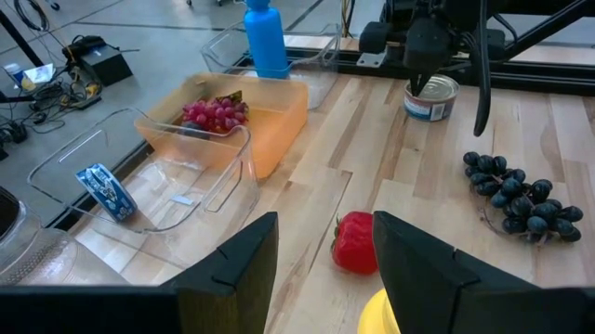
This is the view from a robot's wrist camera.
From the camera, how far is pixel <270, 65> (inches)? No need to be exact.
25 in
I'd like to know which is nearer the camera: pixel <535, 113> or pixel <83, 289>.
pixel <83, 289>
distance pixel <21, 315> and pixel <270, 65>
(Unit: inches) No need to be exact.
25 in
How much distance separates the camera from pixel <418, 65> (inches)? No need to be exact.
15 in
Looking at this photo, what's the depth of pixel <538, 140> (inches)? No need to be exact.
18 in
